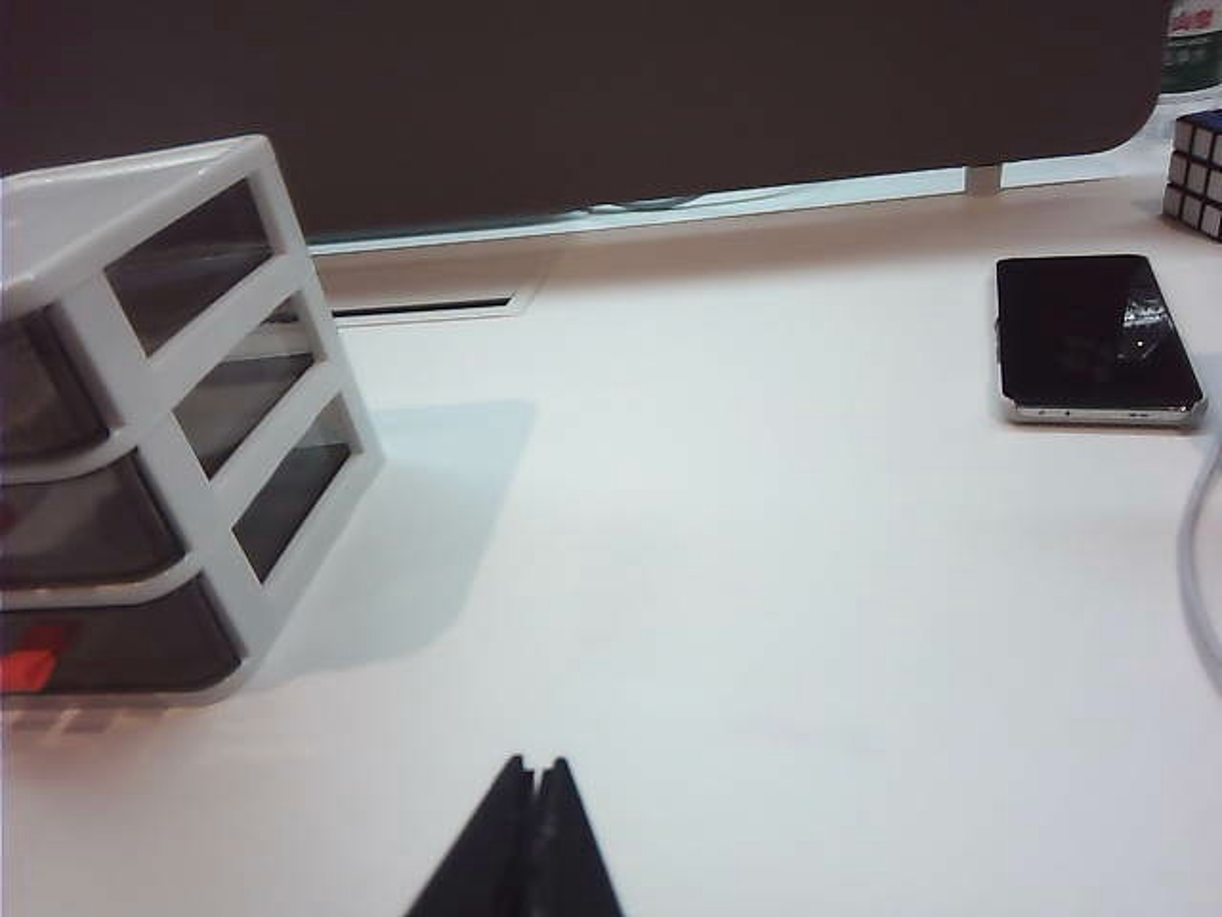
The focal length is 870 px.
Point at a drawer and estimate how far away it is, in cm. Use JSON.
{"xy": [155, 423], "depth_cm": 27.7}
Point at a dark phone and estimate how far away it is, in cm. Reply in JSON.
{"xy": [1093, 339], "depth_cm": 41.2}
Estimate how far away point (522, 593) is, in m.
0.339
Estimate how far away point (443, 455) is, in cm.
43.7
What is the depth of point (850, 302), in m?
0.514
